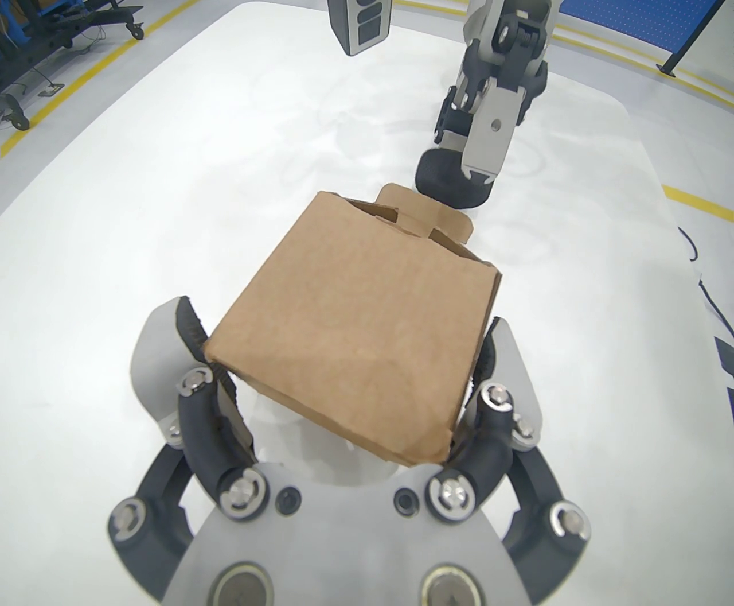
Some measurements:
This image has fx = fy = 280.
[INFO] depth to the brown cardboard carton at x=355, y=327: 3.6 inches
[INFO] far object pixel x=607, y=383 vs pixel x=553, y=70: pixel x=553, y=70
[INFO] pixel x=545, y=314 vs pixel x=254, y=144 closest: pixel x=545, y=314
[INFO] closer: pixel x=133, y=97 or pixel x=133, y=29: pixel x=133, y=97
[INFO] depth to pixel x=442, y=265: 4.2 inches
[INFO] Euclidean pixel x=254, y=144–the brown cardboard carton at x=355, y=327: 9.2 inches
